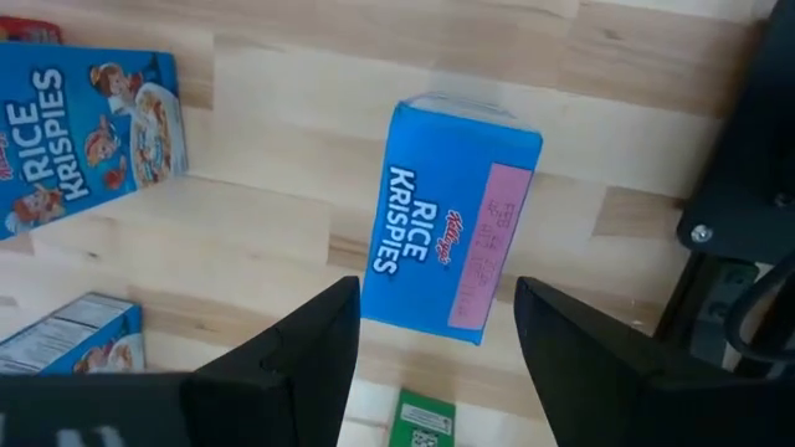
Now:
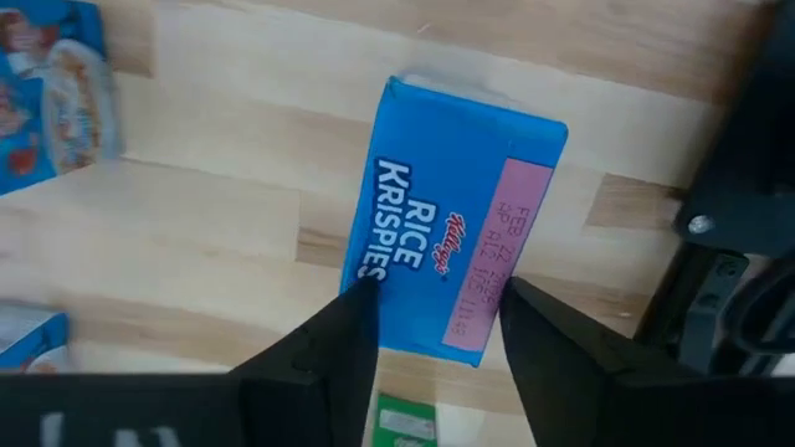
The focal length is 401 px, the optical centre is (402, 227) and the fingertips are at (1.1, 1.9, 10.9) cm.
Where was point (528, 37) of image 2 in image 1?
[530, 64]
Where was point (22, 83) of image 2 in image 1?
[117, 119]
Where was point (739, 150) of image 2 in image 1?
[733, 162]
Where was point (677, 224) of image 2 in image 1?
[678, 233]
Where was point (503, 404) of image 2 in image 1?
[522, 406]
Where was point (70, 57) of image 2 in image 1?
[150, 97]
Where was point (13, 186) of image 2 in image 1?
[104, 198]
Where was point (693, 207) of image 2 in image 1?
[693, 217]
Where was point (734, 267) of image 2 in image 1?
[743, 276]
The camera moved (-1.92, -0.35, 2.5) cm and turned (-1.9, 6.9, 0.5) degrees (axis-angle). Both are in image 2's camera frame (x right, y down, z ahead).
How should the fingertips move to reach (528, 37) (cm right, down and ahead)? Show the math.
Same point in image 1: (530, 64)
Lens distortion: small
Corrected for the turn = (530, 64) rotated by (1.9, -6.9, -0.5) degrees = (478, 53)
Parallax in x = 478 − 528 = -50 px
Pixels from centre = 478 − 402 = 76 px
Depth = (focal length × move right − pixels from centre × move ahead) / parallax = (401 × (-1.92) − 76 × 2.5) / (-50) = (-769.92 − 190) / (-50) = -959.92 / (-50) = 19.2 cm
Right of the camera = (x − centre x) × depth / focal length = (528 − 402) × 19.2 / 401 = 6.0 cm
Down from the camera = (y − centre y) × depth / focal length = (37 − 227) × 19.2 / 401 = -9.1 cm
Offset = (right, down, depth) − fingertips = (6.0, -9.1, 19.2) − (1.1, 1.9, 10.9) = (4.9, -11.0, 8.3) cm
Would closing now pinch that exact spot? no
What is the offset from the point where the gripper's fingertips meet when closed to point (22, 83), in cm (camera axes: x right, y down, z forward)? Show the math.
Same point in image 1: (117, 119)
Lens distortion: small, but the shift is too small to rely on once the turn is undone
Depth by eye ≈ 15.8 cm
Right of the camera ≈ -15.2 cm
Down from the camera ≈ -5.7 cm
Offset = (right, down, depth) − fingertips = (-15.2, -5.7, 15.8) − (1.1, 1.9, 10.9) = (-16.3, -7.6, 4.9) cm
Would closing now pinch that exact spot? no
